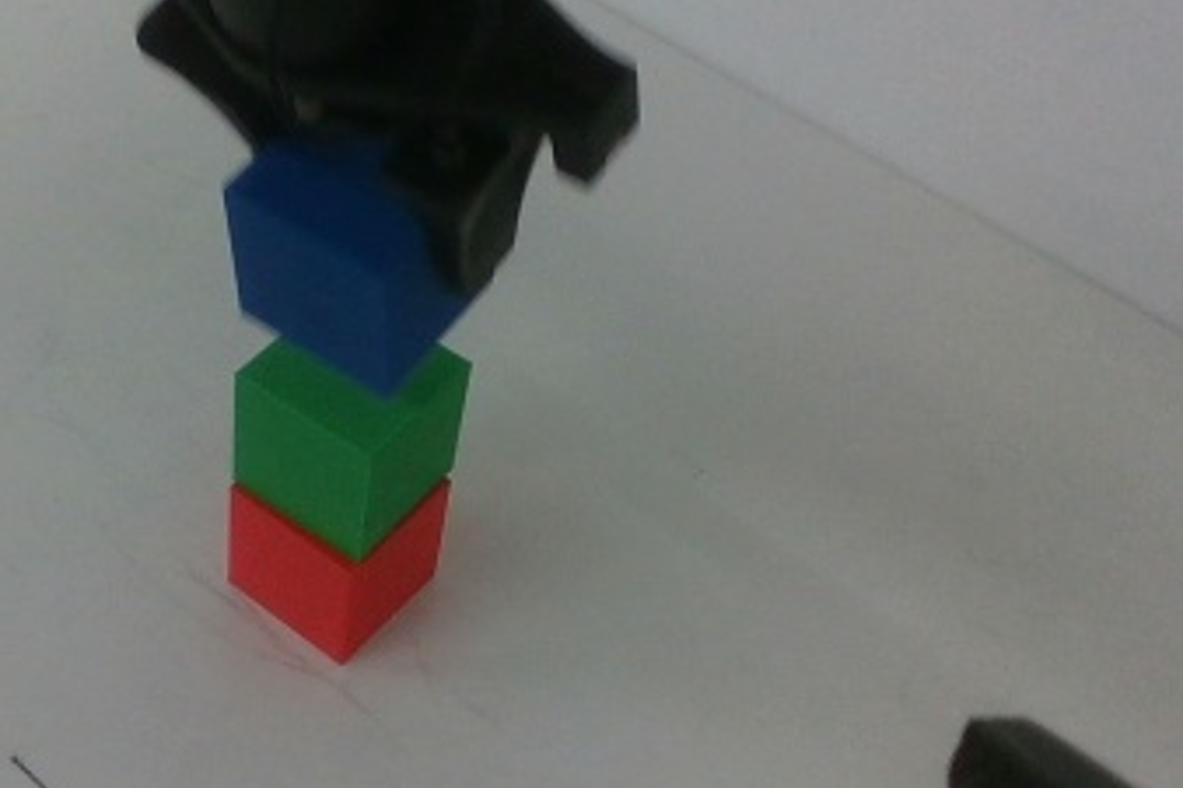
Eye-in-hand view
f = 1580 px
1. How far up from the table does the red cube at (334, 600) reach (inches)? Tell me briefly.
It stands 1.7 inches high.
